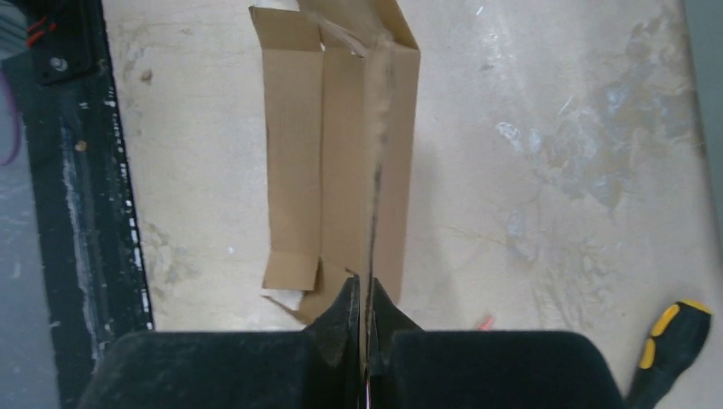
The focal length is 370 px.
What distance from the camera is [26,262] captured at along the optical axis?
0.39m

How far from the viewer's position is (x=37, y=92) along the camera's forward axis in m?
0.40

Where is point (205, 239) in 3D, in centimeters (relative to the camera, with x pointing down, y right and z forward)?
(3.0, -15.9, 36.2)

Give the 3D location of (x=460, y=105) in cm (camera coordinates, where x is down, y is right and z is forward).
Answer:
(-9.3, 8.2, 32.8)

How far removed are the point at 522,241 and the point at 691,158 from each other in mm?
147

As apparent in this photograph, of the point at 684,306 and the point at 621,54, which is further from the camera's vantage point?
the point at 621,54

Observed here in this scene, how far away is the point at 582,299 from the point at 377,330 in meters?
0.28

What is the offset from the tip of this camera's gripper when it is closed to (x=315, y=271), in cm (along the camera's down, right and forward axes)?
(2.9, -4.5, 18.0)

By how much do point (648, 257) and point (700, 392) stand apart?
0.350ft

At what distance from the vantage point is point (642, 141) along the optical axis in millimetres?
300

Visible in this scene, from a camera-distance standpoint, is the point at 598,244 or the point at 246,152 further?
the point at 246,152

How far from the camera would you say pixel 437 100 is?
0.33 meters

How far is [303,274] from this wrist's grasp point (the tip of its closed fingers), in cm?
19.5

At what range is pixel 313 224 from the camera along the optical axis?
32.1cm

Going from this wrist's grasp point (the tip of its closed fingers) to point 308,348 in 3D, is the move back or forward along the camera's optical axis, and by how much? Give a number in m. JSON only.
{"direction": "back", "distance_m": 0.112}

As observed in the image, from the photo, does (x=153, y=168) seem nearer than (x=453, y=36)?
No

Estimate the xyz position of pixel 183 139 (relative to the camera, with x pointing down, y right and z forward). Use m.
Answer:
(-0.071, -0.187, 0.373)

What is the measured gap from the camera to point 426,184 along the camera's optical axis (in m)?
0.33

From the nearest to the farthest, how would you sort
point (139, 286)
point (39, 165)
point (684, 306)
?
point (684, 306) < point (139, 286) < point (39, 165)

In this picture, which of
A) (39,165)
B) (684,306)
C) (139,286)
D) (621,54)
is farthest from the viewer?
(39,165)

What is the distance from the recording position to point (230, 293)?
0.35 m

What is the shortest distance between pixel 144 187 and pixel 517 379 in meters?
0.42

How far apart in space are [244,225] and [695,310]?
37.1 cm

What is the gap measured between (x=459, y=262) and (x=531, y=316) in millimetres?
73

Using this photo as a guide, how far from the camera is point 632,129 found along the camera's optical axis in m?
0.30

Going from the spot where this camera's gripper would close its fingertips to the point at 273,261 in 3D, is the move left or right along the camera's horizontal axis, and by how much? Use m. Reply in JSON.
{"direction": "left", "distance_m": 0.087}

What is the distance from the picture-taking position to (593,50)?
0.31 metres
